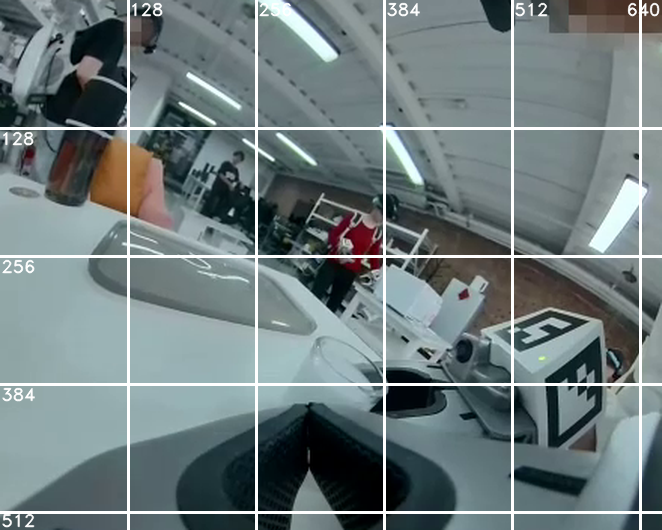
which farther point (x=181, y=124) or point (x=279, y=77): point (x=181, y=124)
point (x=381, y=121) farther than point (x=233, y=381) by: 9.8 feet
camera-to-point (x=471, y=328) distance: 10.9 feet
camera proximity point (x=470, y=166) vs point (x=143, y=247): point (x=143, y=247)
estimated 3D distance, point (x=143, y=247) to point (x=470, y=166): 12.3 feet
